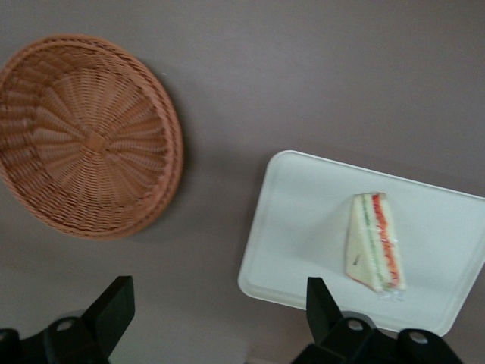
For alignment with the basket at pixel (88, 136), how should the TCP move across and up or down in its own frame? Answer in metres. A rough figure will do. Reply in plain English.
The sideways and vertical offset from the gripper's axis to the basket at pixel (88, 136) is 0.23 m to the left and 0.08 m up.
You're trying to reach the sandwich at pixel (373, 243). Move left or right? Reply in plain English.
To center on the sandwich at pixel (373, 243), the arm must translate right.
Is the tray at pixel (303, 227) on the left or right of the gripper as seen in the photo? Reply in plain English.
To reach the tray at pixel (303, 227), the hand has to go right.
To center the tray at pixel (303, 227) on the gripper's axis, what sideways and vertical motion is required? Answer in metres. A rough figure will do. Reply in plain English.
The alignment correction needed for the tray at pixel (303, 227) in the gripper's frame is 0.11 m to the right and 0.07 m down.
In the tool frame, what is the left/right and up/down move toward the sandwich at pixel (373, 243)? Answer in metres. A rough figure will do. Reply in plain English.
The in-plane displacement from the gripper axis to the sandwich at pixel (373, 243) amounts to 0.20 m to the right and 0.07 m down.
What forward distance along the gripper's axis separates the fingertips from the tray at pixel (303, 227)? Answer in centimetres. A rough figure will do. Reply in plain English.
For the fingertips to be even with the tray at pixel (303, 227), the arm must advance 31 cm.
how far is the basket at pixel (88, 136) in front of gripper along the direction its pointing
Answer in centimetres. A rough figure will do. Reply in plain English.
The approach-axis offset between the TCP and the basket at pixel (88, 136) is 31 cm.
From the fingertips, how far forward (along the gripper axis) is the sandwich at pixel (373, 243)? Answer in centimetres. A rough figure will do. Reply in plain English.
The remaining forward travel before the fingers are even with the sandwich at pixel (373, 243) is 24 cm.
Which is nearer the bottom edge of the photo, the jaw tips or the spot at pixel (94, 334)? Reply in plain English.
The spot at pixel (94, 334) is closer to the bottom edge than the jaw tips.
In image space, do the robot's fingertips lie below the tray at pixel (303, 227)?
Yes.
